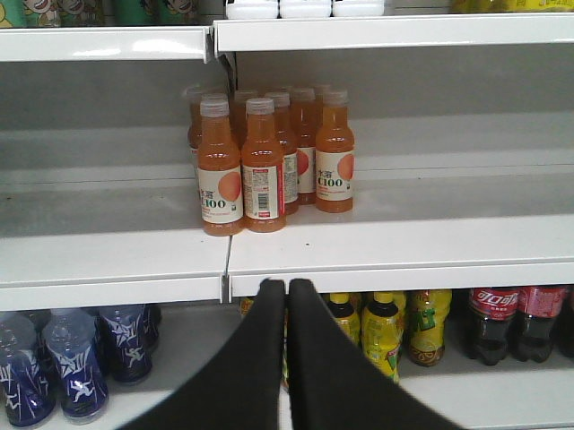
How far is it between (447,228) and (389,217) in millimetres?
91

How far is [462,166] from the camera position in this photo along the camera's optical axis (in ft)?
2.92

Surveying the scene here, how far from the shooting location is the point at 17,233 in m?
0.69

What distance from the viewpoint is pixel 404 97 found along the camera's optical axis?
840 mm

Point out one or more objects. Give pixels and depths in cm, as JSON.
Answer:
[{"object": "dark red-labelled coke bottles", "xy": [491, 322], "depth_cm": 77.8}]

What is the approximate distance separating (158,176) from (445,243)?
0.54m

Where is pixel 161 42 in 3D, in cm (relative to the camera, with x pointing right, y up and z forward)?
(-12.5, 16.3, 45.4)

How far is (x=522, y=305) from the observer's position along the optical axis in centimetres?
77.9

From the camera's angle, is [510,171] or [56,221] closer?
[56,221]

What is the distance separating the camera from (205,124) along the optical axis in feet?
2.03

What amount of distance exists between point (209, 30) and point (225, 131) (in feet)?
0.60

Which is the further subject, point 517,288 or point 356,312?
point 517,288

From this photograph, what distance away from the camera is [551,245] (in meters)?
0.62

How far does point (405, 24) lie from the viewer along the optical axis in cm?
45.5

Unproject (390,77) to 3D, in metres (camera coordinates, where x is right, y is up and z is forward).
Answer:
(0.197, 0.232, 0.826)

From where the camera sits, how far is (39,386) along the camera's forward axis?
0.70 meters

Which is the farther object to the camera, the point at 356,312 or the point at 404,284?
the point at 356,312

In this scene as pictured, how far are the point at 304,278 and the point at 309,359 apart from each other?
498 mm
